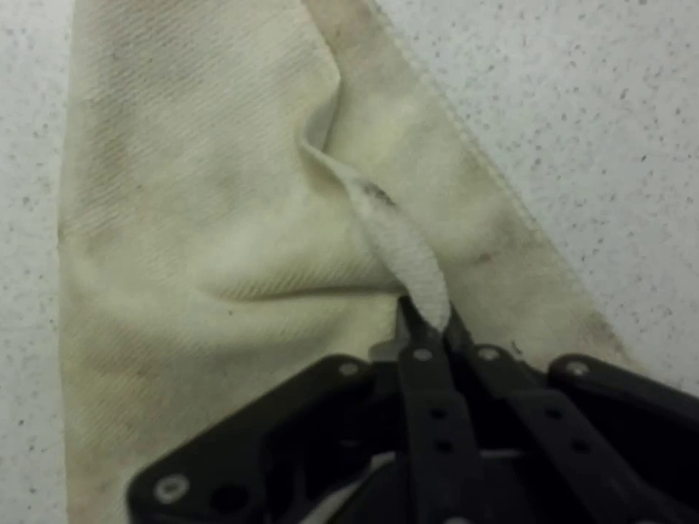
The picture puts the spot at pixel [611, 356] at a depth of 20.2 cm.
The spot at pixel [234, 137] sits 18.0 cm from the camera.
Measured from the camera, the spot at pixel [237, 116] is 17.9 cm away.
The spot at pixel [628, 167] has a depth from the camera of 19.4 cm.
As the crow flies, the spot at pixel [234, 137] to the spot at pixel [628, 167] is 13.8 cm.
